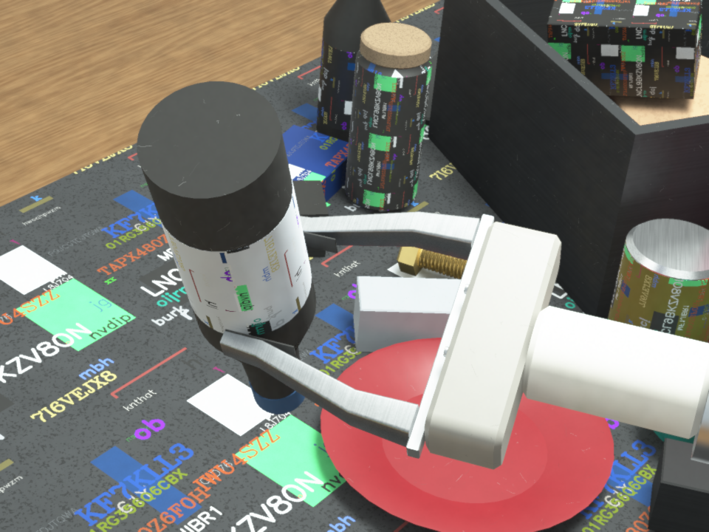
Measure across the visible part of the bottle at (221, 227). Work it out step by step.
Physical size ~ 5.8 cm
Edges: (167, 239), (298, 211)
Size in pixels = sqrt((298 - 167)**2 + (239 - 211)**2) = 134 px
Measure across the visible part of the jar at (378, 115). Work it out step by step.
Physical size ~ 6.0 cm
Edges: (352, 113), (424, 121)
Size in pixels = sqrt((424 - 352)**2 + (121 - 113)**2) = 72 px
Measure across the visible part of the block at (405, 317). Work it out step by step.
Physical size ~ 4.9 cm
Edges: (405, 340), (407, 277)
Size in pixels = sqrt((407 - 405)**2 + (340 - 277)**2) = 63 px
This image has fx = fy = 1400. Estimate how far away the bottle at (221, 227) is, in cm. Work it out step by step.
Depth = focal length * physical size / size in pixels = 1400 * 5.8 / 134 = 60.6 cm
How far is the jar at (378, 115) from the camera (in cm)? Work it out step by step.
Depth = focal length * physical size / size in pixels = 1400 * 6.0 / 72 = 116.7 cm
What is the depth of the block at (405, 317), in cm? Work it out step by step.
Depth = focal length * physical size / size in pixels = 1400 * 4.9 / 63 = 108.9 cm
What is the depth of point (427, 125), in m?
1.330
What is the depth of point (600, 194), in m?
1.051
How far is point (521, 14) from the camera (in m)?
1.262
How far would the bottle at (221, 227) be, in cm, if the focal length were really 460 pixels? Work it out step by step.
Depth = focal length * physical size / size in pixels = 460 * 5.8 / 134 = 19.9 cm
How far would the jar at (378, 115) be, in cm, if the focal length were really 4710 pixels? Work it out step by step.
Depth = focal length * physical size / size in pixels = 4710 * 6.0 / 72 = 392.5 cm
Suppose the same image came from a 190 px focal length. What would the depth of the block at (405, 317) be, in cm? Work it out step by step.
Depth = focal length * physical size / size in pixels = 190 * 4.9 / 63 = 14.8 cm
